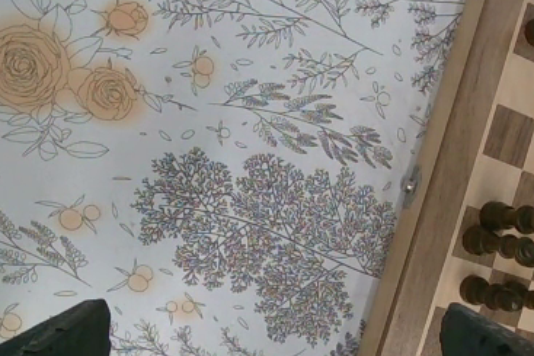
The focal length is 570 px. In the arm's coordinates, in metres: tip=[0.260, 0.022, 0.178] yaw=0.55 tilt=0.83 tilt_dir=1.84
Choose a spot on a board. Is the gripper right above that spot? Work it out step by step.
Board: at (511, 99)
Spot straight below the gripper: (183, 249)
Gap right in the image: about 0.186 m
Gap up in the image: about 0.089 m
Image right, in the arm's axes = (cos(yaw), sin(yaw)) = (cos(0.55), sin(0.55)) = (0.853, 0.523)
Image up, in the arm's axes = (-sin(yaw), cos(yaw)) = (-0.523, 0.853)
Move = gap right * image right + gap up * image up = 0.186 * (0.853, 0.523) + 0.089 * (-0.523, 0.853) = (0.112, 0.173) m
Target = tip + move = (0.260, 0.022) + (0.112, 0.173) = (0.372, 0.195) m
Length of the move = sqrt(0.112^2 + 0.173^2) = 0.206 m
Lined up (within 0.02 m)? 0.206 >= 0.02, so no
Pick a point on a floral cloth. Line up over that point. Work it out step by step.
Floral cloth: at (146, 99)
Spot straight below the gripper: (183, 249)
Gap right in the image: about -0.021 m
Gap up in the image: about 0.079 m
Image right, in the arm's axes = (cos(yaw), sin(yaw)) = (cos(0.55), sin(0.55)) = (0.853, 0.523)
Image up, in the arm's axes = (-sin(yaw), cos(yaw)) = (-0.523, 0.853)
Move = gap right * image right + gap up * image up = -0.021 * (0.853, 0.523) + 0.079 * (-0.523, 0.853) = (-0.059, 0.056) m
Target = tip + move = (0.260, 0.022) + (-0.059, 0.056) = (0.201, 0.078) m
Length of the move = sqrt((-0.059)^2 + 0.056^2) = 0.081 m
Lined up before the move (within 0.02 m)? 0.081 >= 0.02, so no
